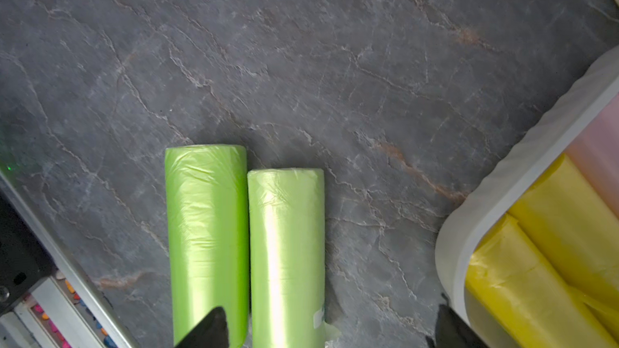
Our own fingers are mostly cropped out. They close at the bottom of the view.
required fingertip move to reach the pink trash-bag roll at x=615, y=153 - right: 0.171m, up: 0.023m and forward: 0.089m
lateral correction for the yellow roll at x=512, y=280 - right
lateral correction for the pale green roll at x=284, y=192 - left: 0.027m
fingertip approach distance the pale green roll at x=284, y=192 - 0.081m
measured depth of the yellow roll at x=512, y=280 - 0.163m
